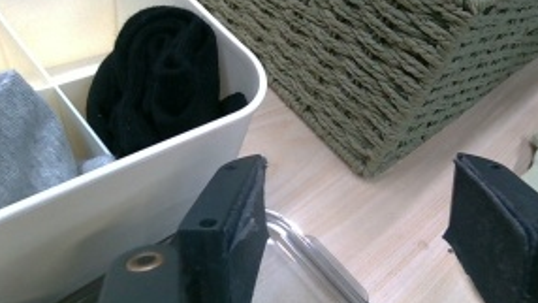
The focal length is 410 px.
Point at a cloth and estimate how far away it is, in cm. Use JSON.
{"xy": [155, 89], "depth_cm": 14.4}
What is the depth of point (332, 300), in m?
0.191
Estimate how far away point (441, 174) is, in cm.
26.9
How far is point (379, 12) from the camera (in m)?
0.190
